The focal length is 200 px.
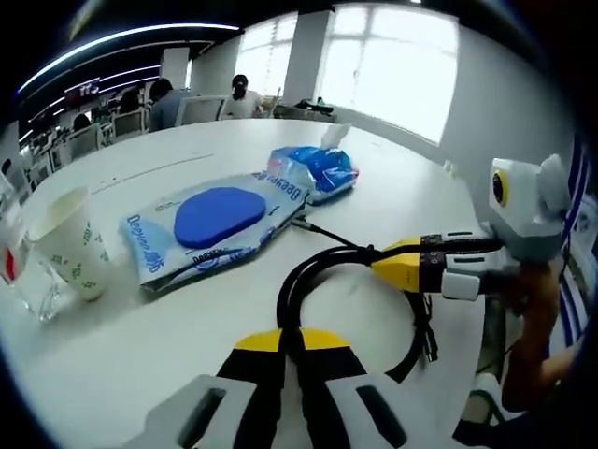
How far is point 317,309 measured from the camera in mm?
151

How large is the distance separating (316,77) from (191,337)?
9.881ft

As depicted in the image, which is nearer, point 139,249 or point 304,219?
point 139,249

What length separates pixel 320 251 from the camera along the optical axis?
0.672 ft

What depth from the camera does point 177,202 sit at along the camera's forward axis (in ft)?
0.657

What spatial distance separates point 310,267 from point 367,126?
2.308 m

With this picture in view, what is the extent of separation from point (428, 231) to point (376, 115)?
7.063ft

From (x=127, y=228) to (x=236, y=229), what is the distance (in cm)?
12.3

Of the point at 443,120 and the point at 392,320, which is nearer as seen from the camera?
the point at 392,320

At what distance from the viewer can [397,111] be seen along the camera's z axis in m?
1.591

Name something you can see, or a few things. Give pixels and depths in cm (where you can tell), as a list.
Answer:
- clear bottle (21, 281)
- white table (140, 168): 31.5 cm

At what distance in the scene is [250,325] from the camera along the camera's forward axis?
13.1 centimetres

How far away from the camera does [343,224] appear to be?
0.251 m

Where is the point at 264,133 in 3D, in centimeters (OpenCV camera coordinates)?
(-11.3, -37.9, 64.3)

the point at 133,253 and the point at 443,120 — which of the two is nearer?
the point at 133,253

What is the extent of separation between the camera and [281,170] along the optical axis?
28.2cm

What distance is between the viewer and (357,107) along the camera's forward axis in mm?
1908

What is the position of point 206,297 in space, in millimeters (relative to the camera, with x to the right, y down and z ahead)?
(-72, 48, 141)
